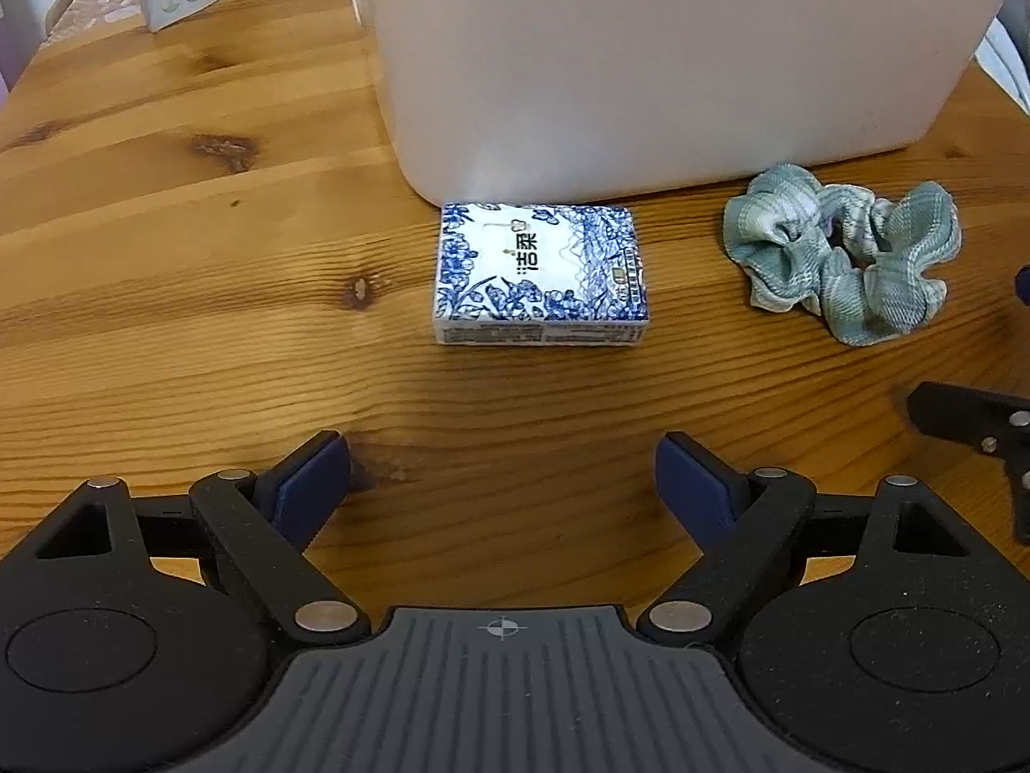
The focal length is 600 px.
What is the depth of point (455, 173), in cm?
19.0
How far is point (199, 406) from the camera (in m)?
0.173
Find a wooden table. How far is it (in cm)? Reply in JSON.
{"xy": [145, 286], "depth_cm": 20.0}
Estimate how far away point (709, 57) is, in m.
0.163
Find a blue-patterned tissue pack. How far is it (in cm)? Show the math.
Pixel: (541, 274)
Edge pixels: (435, 273), (643, 276)
Size in pixels = √((643 - 435)² + (276 - 273)²) = 208 px
Real size ≈ 6.3 cm
Distance = focal length × real size / size in pixels = 600 × 6.3 / 208 = 18.2 cm
